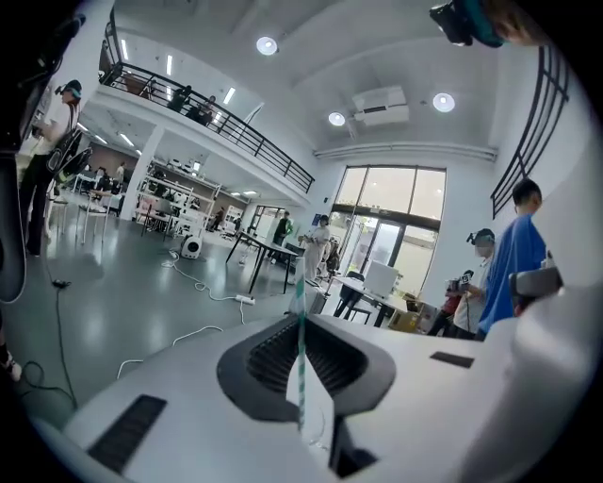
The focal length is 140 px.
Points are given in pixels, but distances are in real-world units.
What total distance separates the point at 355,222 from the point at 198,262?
165.27 inches

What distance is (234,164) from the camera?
345.4 centimetres

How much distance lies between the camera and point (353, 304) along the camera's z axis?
5.073ft

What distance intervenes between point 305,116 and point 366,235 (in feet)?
15.636

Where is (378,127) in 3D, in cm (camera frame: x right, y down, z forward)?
(253.3, -369.8, 348.8)

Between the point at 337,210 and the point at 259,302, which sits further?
the point at 337,210

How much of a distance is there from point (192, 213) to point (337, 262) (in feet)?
15.313

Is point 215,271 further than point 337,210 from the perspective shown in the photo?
No

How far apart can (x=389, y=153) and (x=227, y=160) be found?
479.1 cm

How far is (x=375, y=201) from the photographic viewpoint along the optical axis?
3889 millimetres

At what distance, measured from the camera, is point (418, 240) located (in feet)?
9.935

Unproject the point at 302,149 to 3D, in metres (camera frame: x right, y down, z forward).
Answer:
(0.123, -3.640, 4.978)

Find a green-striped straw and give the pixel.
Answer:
(300, 358)

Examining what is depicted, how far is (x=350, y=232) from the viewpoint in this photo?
423.9 centimetres

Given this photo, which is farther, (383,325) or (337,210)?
(337,210)

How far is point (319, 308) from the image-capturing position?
1.391 m

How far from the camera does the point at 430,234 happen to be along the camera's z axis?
284.7 cm

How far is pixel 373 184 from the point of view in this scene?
402.0cm
